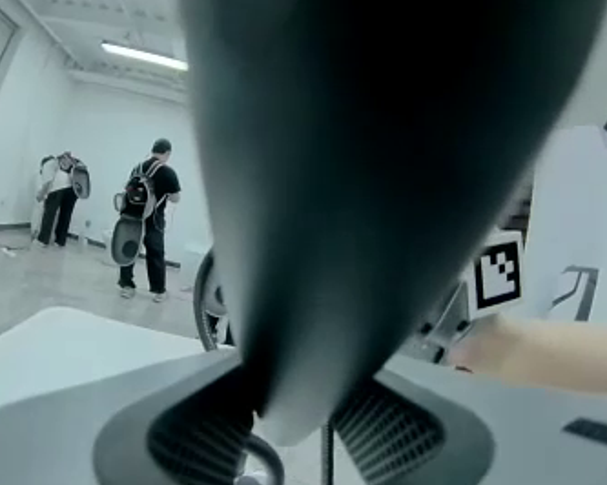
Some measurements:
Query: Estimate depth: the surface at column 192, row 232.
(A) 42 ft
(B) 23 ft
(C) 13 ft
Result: C
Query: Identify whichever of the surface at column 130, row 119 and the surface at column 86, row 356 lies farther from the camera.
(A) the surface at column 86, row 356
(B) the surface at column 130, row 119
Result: B
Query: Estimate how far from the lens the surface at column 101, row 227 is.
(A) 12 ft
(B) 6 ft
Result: A
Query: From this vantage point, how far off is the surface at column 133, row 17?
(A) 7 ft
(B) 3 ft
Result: A
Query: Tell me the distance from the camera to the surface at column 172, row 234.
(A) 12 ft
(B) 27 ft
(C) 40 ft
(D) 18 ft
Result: A
